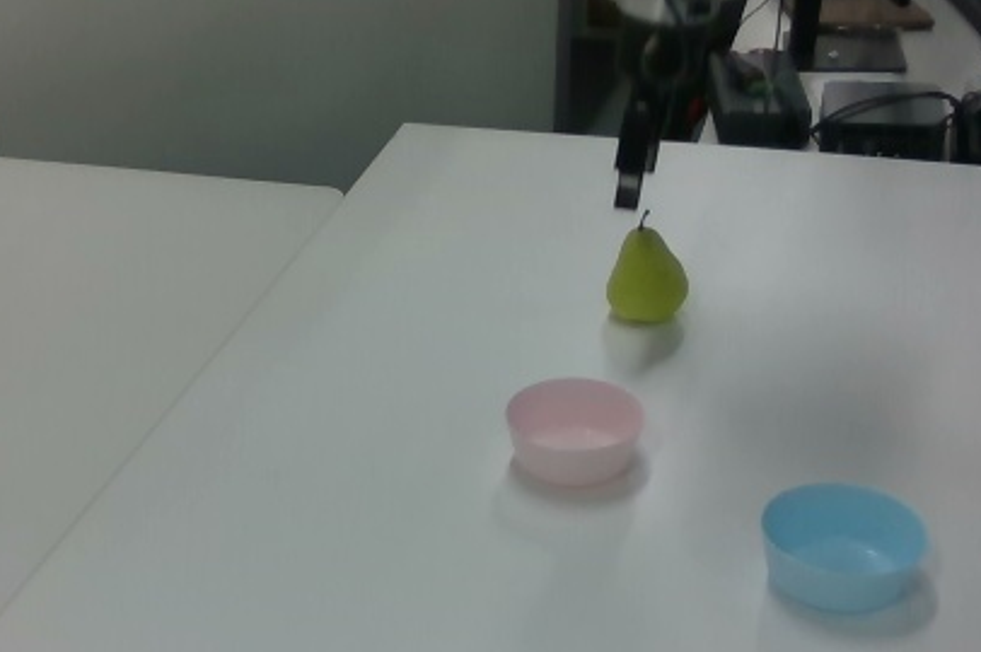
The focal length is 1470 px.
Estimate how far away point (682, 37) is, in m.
1.26
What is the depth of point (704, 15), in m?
1.24
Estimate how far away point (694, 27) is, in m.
1.28
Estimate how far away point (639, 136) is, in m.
1.28
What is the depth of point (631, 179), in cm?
131.5
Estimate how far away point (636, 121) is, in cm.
127.3
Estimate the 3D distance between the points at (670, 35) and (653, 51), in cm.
1.9
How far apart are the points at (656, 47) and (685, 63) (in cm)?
3.1
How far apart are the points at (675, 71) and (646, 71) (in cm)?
2.5
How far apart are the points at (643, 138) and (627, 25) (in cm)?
10.0
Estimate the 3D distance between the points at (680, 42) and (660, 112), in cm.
6.8
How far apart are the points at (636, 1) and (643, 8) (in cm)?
0.9
